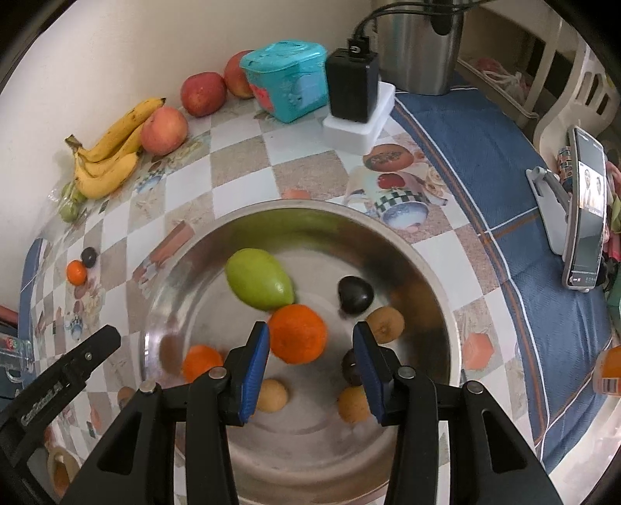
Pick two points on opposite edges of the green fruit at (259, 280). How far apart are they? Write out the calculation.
Actual span ≈ 3.8 cm
Endpoints: (237, 296), (281, 266)
Span in the image = √((281 - 237)² + (296 - 266)²) = 53 px
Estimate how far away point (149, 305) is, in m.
0.163
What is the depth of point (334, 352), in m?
0.164
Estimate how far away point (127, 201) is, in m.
0.254
